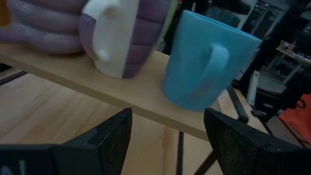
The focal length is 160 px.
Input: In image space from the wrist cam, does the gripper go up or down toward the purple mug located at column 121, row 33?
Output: up
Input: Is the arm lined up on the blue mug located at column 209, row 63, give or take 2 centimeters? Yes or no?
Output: no
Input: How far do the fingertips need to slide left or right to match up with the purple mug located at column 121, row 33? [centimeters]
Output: left: 4.6 centimeters
